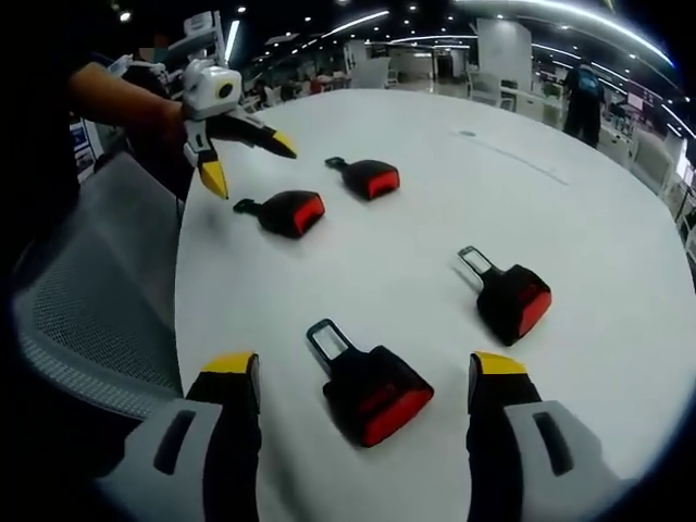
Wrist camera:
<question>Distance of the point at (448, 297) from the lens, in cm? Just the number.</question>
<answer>17.0</answer>
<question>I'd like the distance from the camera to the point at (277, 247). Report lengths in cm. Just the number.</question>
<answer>24.0</answer>
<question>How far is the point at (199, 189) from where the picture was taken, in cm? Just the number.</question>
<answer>43.3</answer>
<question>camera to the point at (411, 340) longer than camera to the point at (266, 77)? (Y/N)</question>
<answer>N</answer>
